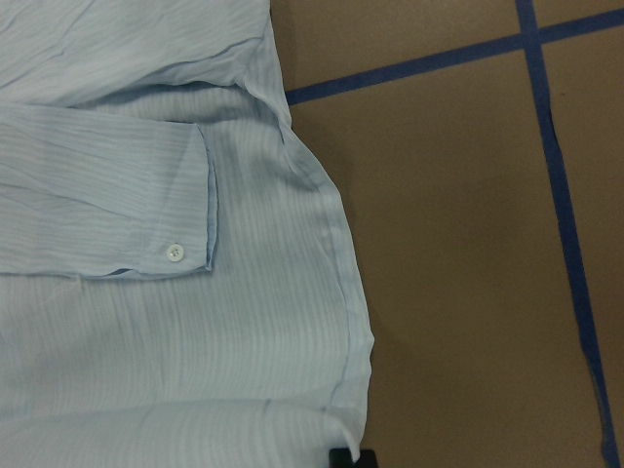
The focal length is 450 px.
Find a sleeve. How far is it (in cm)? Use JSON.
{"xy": [109, 195], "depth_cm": 32.5}
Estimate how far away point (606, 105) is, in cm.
27.2
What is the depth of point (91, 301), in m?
0.331
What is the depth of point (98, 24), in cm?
32.8
